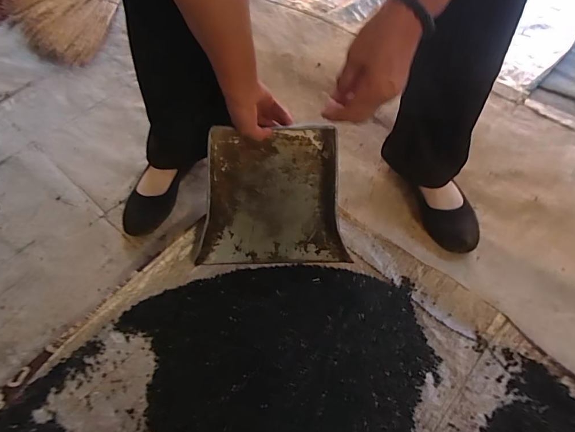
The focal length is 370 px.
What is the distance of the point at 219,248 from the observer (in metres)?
0.66

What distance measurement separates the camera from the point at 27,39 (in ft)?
3.24

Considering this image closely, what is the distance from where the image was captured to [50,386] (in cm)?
55.3

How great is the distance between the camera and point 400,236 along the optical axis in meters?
0.70

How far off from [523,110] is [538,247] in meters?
0.34

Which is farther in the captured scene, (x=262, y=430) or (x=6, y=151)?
(x=6, y=151)

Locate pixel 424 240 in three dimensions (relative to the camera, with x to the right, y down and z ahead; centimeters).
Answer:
(25.0, 4.3, 69.8)

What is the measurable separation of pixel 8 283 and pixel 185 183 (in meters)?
0.35

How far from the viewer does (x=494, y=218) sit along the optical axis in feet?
2.31

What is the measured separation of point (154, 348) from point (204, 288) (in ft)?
0.38

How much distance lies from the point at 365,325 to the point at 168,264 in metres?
0.34

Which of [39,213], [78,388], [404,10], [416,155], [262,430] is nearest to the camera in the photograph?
[404,10]

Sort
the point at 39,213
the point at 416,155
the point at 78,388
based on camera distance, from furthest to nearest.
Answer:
the point at 39,213 → the point at 416,155 → the point at 78,388

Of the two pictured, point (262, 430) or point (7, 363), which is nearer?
point (262, 430)

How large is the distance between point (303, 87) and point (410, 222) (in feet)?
1.38

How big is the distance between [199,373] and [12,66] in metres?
0.96

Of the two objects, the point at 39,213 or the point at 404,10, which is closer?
the point at 404,10

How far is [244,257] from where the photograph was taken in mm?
663

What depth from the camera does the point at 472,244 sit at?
0.65 meters

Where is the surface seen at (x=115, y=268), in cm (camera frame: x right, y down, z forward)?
(-30.4, 9.2, 65.3)

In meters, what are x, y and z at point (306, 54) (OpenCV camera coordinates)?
(0.048, -0.420, 0.955)

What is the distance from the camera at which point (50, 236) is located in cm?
68.4

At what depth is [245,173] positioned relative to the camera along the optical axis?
663 mm
